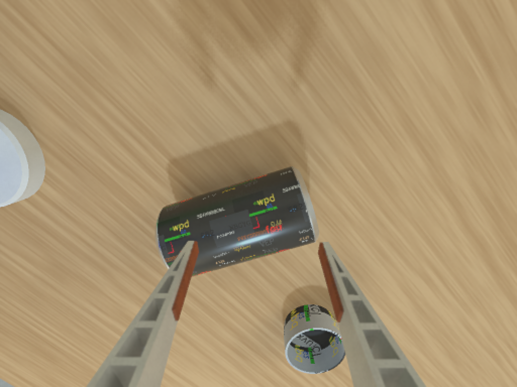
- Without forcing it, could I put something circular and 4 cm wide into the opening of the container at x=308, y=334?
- yes
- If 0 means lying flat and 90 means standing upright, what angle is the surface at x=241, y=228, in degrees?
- approximately 14 degrees
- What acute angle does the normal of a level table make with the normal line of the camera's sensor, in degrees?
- approximately 18 degrees
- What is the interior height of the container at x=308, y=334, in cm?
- approximately 3 cm
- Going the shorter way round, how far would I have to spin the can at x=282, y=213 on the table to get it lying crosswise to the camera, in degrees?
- approximately 18 degrees
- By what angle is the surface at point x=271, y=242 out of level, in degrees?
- approximately 18 degrees
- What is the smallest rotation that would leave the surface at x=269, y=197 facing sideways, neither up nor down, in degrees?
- approximately 47 degrees
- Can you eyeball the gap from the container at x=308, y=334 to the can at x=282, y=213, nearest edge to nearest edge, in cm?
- approximately 10 cm
